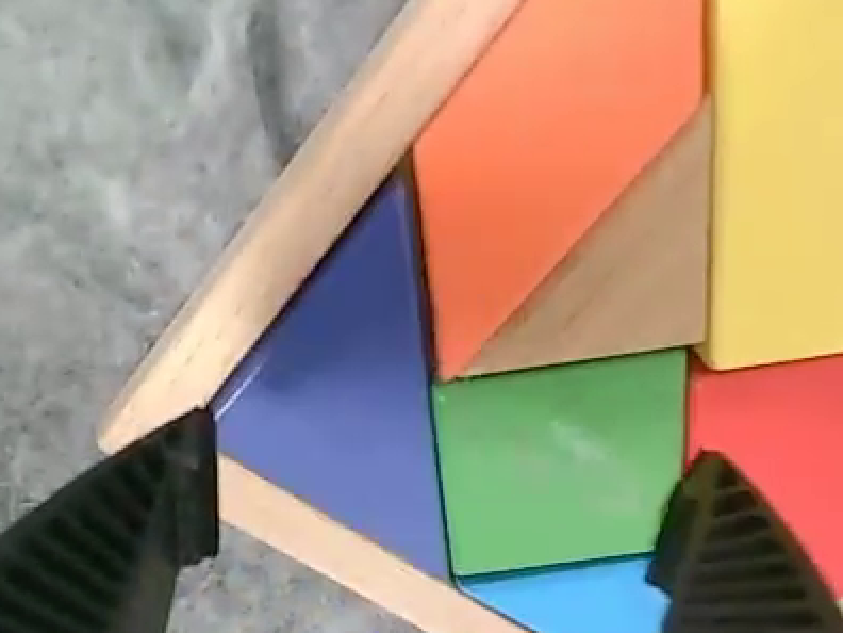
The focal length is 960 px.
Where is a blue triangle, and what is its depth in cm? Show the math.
Pixel: (322, 412)
Opposite edges: (218, 397), (428, 377)
Apparent size = sqrt((428 - 218)^2 + (397 - 377)^2) = 211 px
Actual size ≈ 3.1 cm
Distance from the camera = focal length * actual size / apparent size = 960 * 3.1 / 211 = 14.1 cm
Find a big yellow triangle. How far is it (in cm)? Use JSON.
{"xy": [833, 65], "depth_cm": 11.7}
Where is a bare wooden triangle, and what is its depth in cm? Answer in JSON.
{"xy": [629, 290], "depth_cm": 12.9}
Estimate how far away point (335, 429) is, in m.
0.142
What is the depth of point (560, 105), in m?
0.119
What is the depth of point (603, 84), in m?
0.117
